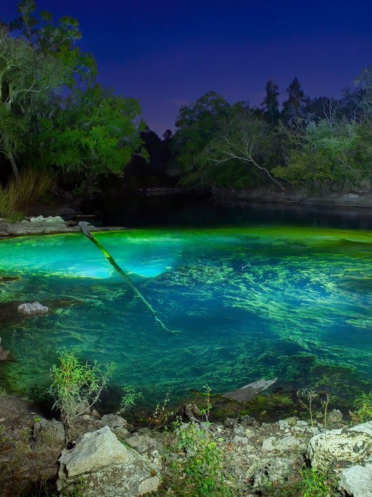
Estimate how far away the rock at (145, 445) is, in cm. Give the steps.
Opposite edges: (125, 439), (162, 447)
Physical size ~ 33.2 cm
Size in the image = sqrt((162 - 125)**2 + (447 - 439)**2) = 38 px
Focal length ~ 410 px
Depth = focal length * physical size / size in the image = 410 * 33.2 / 38 = 358.2 cm
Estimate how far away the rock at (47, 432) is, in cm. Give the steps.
Opposite edges: (32, 432), (65, 432)
Physical size ~ 29.4 cm
Size in the image = 65 - 32 = 33 px
Depth = focal length * physical size / size in the image = 410 * 29.4 / 33 = 365.3 cm
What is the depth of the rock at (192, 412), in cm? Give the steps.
Opposite edges: (183, 411), (200, 411)
Physical size ~ 18.6 cm
Size in the image = 200 - 183 = 17 px
Depth = focal length * physical size / size in the image = 410 * 18.6 / 17 = 448.6 cm
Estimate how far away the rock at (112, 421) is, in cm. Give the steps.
Opposite edges: (102, 416), (126, 426)
Physical size ~ 27.0 cm
Size in the image = sqrt((126 - 102)**2 + (426 - 416)**2) = 26 px
Depth = focal length * physical size / size in the image = 410 * 27.0 / 26 = 425.8 cm
